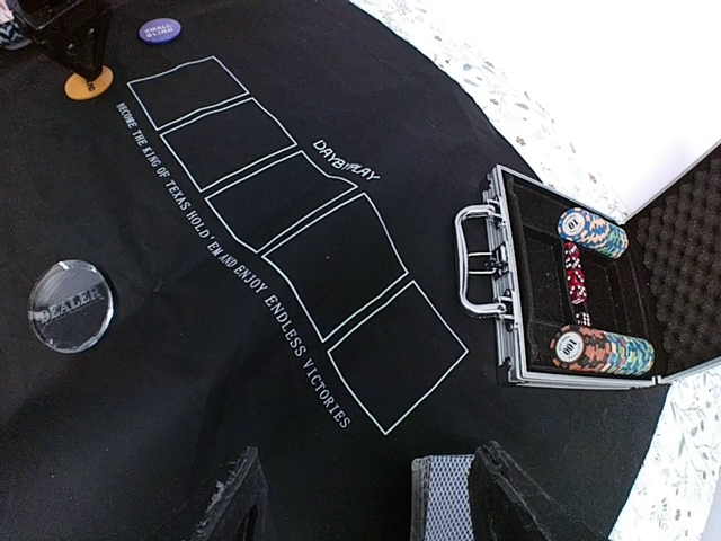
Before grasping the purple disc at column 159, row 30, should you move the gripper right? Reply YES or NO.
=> NO
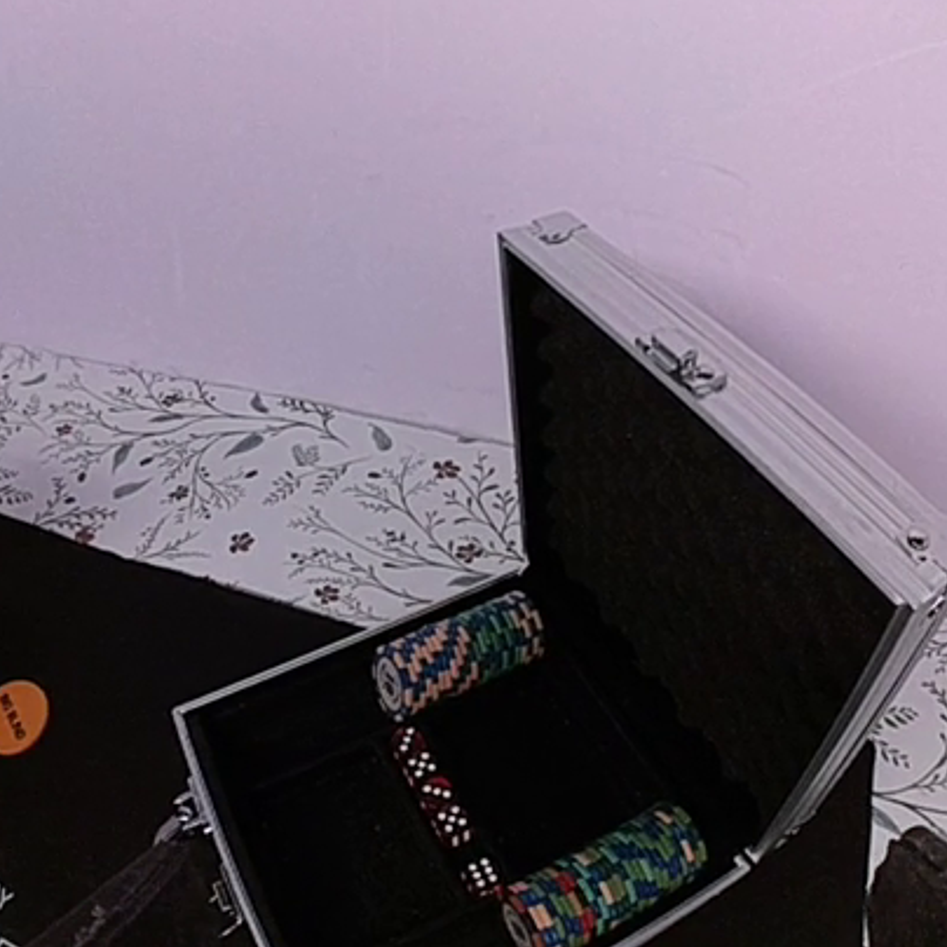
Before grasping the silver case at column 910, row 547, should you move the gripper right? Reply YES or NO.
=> YES
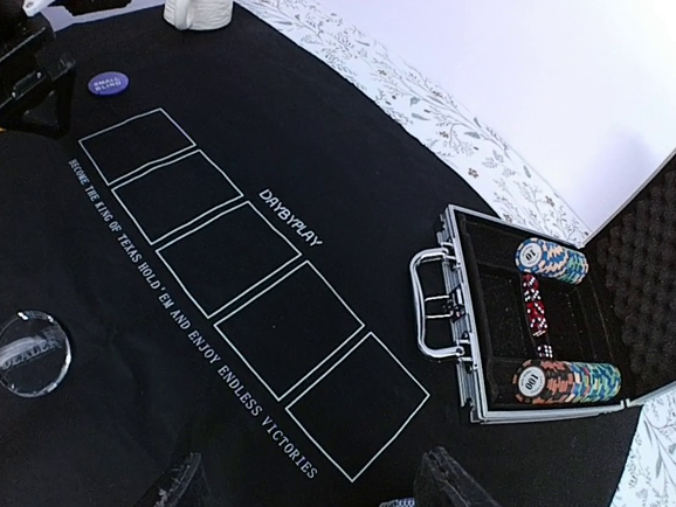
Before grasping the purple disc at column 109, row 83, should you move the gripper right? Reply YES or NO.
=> NO
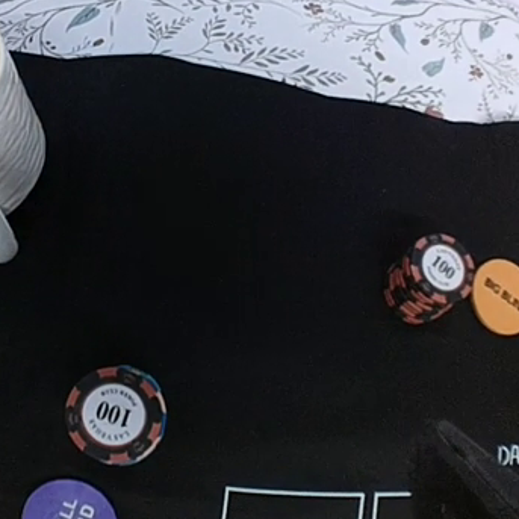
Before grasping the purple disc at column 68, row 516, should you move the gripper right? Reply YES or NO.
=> NO
